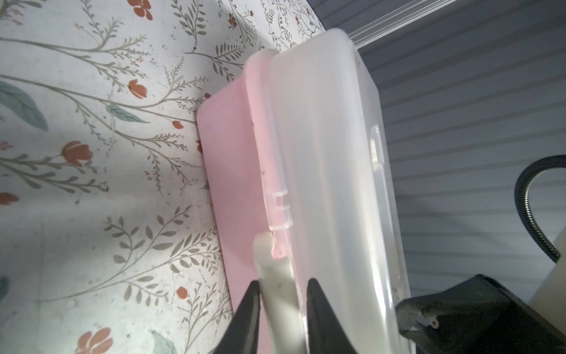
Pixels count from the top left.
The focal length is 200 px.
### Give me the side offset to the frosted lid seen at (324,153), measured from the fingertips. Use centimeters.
Probably 2.5 cm right.

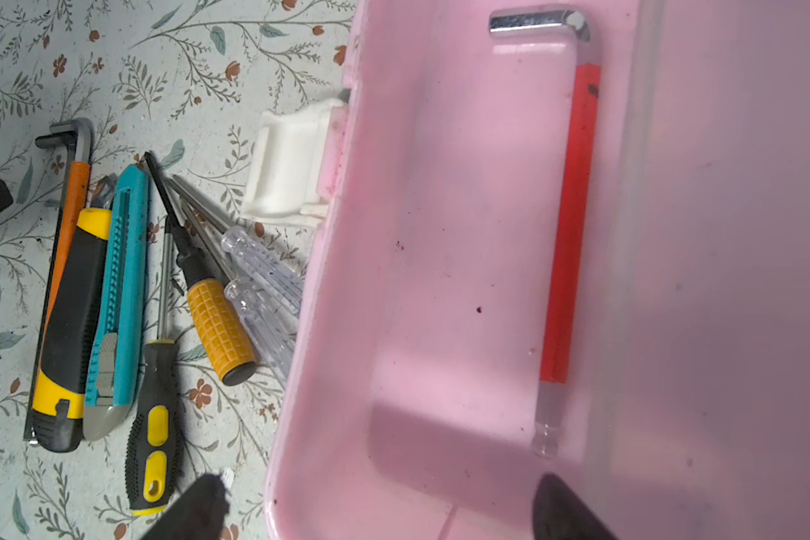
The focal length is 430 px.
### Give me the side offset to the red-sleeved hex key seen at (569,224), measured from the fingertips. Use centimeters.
Probably 8.2 cm right.

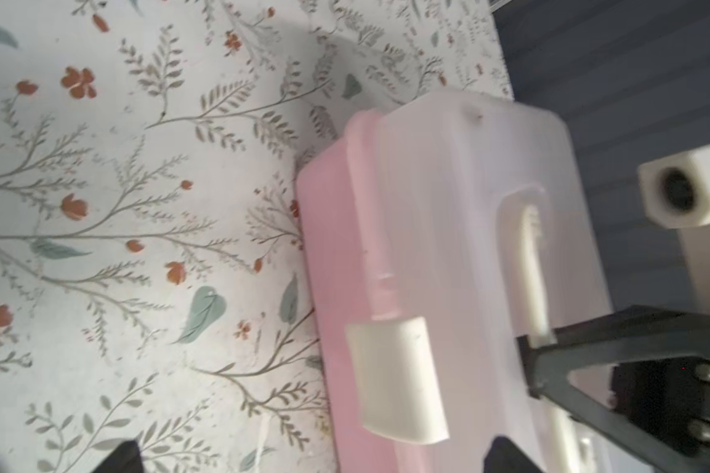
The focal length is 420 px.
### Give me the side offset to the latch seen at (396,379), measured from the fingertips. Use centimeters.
Probably 3.9 cm right.

